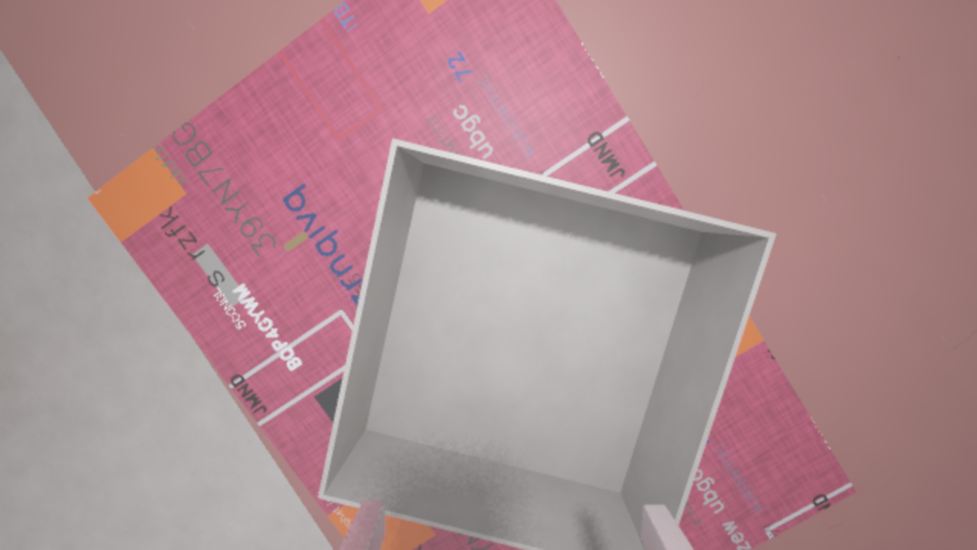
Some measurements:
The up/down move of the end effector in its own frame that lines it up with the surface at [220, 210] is 9.5 centimetres up.
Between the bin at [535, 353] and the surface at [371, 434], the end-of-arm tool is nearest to the bin.
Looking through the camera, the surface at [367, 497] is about 27.8 centimetres away.
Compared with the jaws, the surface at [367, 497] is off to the left.
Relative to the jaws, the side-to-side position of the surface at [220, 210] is 21.1 centimetres left.
